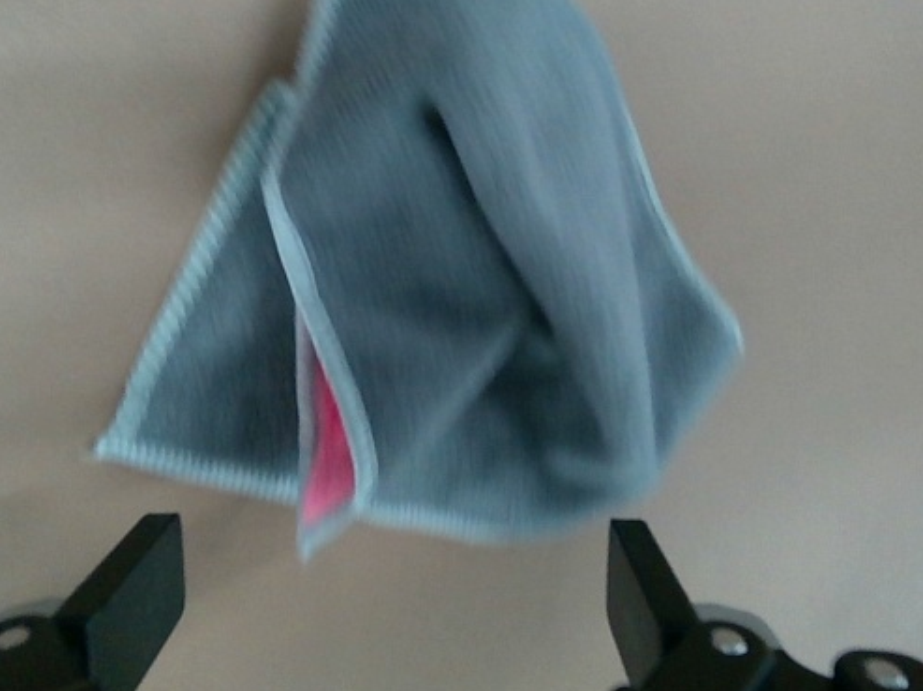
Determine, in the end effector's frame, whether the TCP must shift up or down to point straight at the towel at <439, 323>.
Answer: up
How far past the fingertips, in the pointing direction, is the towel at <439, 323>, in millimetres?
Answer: 30 millimetres
